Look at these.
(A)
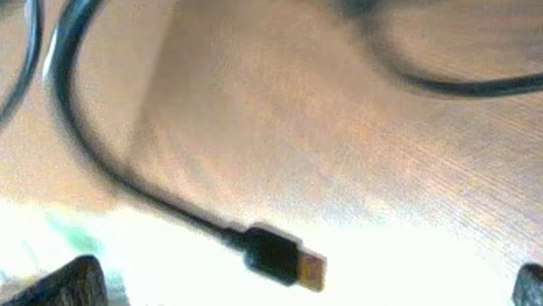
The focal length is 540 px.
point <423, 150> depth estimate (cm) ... 27.1
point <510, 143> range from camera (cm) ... 22.3
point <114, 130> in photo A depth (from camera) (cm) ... 82.8
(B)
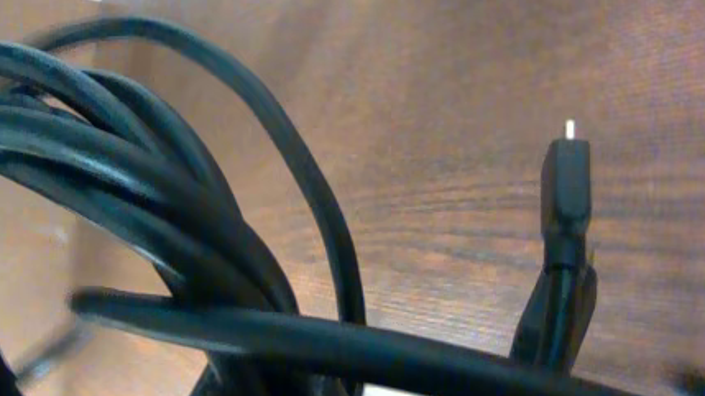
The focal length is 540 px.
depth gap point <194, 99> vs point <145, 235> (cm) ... 41.0
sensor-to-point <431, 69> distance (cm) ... 25.9
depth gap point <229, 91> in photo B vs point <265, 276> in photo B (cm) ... 34.8
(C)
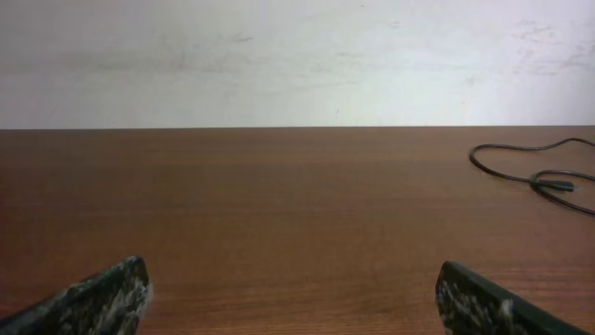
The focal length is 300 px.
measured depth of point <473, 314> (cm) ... 7.9
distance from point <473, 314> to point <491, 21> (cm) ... 63.6
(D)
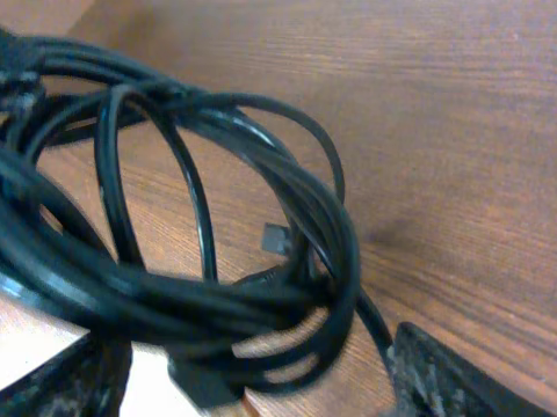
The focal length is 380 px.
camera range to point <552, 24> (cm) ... 25.3
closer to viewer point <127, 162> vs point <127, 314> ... point <127, 314>
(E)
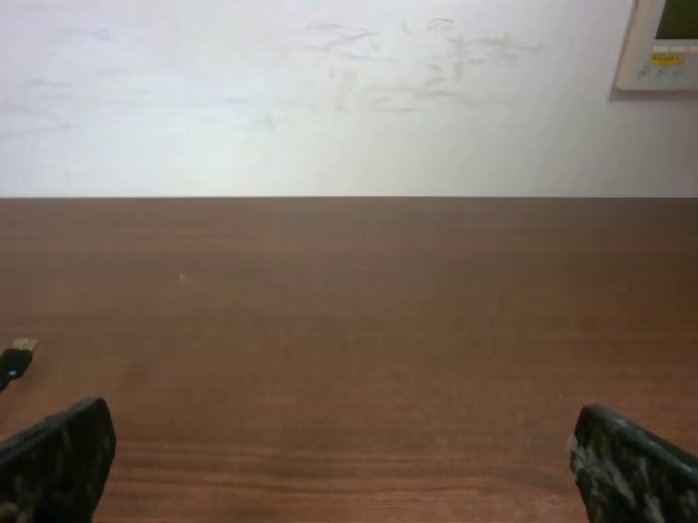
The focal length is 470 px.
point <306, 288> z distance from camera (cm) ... 44.0
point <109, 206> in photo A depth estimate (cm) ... 85.9
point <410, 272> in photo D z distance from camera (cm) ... 21.6
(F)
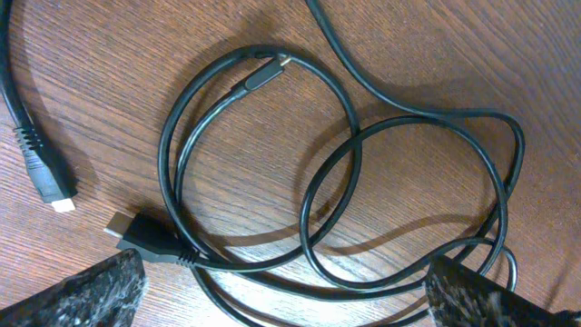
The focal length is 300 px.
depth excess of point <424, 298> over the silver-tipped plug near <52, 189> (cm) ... 10.4
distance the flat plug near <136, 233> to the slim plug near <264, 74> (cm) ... 10.8
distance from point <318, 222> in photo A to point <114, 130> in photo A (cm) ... 55.9
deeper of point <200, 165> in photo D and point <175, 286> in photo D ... point <200, 165> in photo D
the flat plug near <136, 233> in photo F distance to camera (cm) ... 15.6
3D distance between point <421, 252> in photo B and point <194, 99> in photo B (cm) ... 30.9
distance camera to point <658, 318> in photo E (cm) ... 40.3
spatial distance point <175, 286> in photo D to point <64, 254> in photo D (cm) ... 2.4
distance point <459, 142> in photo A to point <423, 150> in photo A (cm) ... 2.4
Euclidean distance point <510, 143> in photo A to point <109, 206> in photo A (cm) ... 73.2
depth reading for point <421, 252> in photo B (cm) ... 25.3
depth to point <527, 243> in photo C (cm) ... 35.0
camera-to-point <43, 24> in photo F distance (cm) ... 13.1
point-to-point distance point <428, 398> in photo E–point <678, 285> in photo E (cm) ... 29.6
